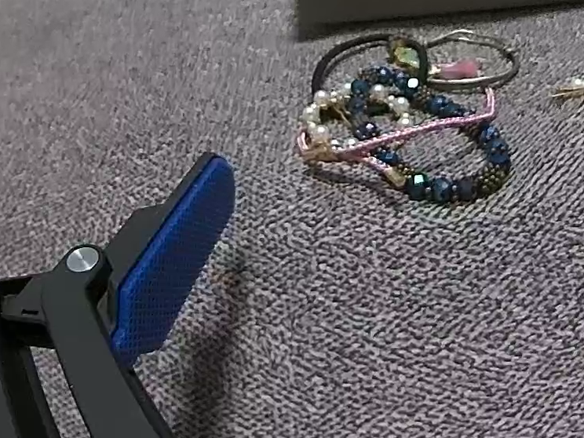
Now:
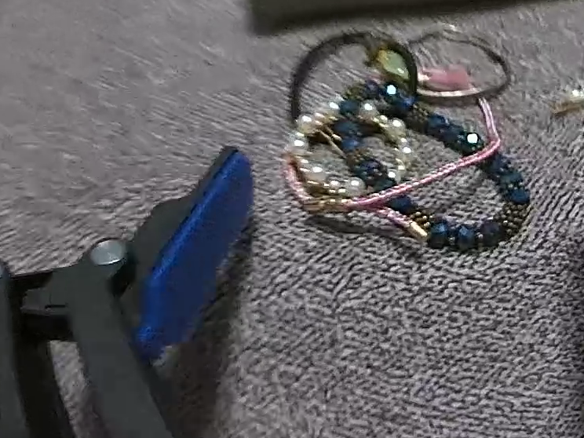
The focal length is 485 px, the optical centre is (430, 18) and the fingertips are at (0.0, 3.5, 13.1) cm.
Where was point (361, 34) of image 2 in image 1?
[385, 37]
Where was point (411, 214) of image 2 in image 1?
[393, 165]
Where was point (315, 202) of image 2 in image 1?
[311, 152]
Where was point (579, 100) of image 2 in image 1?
[581, 87]
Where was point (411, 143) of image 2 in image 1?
[414, 118]
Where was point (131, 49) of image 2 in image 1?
[186, 50]
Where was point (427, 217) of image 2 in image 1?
[408, 169]
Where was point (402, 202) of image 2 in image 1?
[387, 155]
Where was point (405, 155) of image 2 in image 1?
[404, 126]
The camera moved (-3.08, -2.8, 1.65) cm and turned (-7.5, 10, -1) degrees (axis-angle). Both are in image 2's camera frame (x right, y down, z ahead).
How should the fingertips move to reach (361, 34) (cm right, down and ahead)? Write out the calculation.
Match in image 1: (385, 37)
Lens distortion: small
Corrected for the turn = (385, 37) rotated by (7.5, -10, 1) degrees = (297, -29)
Disparity in x = 297 - 361 = -64 px
Pixels from centre = 297 - 430 = -133 px
Depth = (focal length × move right - pixels from centre × move ahead) / disparity = (485 × (-3.08) - (-133) × 1.65) / (-64) = (-1493.8 - (-219.45)) / (-64) = -1274.35 / (-64) = 19.9 cm
Right of the camera = (x - centre x) × depth / focal length = (361 - 430) × 19.9 / 485 = -2.8 cm
Down from the camera = (y - centre y) × depth / focal length = (34 - 18) × 19.9 / 485 = 0.7 cm
From the fingertips = (right, down, depth) - fingertips = (-2.8, 0.7, 19.9) - (0.0, 3.5, 13.1) = (-2.8, -2.8, 6.8) cm
Would closing now pinch that exact spot? no
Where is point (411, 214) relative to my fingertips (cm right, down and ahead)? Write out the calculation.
Match in image 1: (393, 165)
Lens distortion: small
Corrected for the turn = (393, 165) rotated by (7.5, -10, 1) degrees = (306, 100)
Disparity in y = 100 - 214 = -114 px
Pixels from centre = 100 - 18 = 82 px
Depth = (focal length × move down - pixels from centre × move ahead) / disparity = (485 × (-2.8) - 82 × 1.65) / (-114) = (-1358 - 135.3) / (-114) = -1493.3 / (-114) = 13.1 cm
Right of the camera ≈ -0.5 cm
Down from the camera ≈ 5.7 cm
From the fingertips = (right, down, depth) - fingertips = (-0.5, 5.7, 13.1) - (0.0, 3.5, 13.1) = (-0.5, 2.2, 0.0) cm
Would closing now pinch that exact spot? no
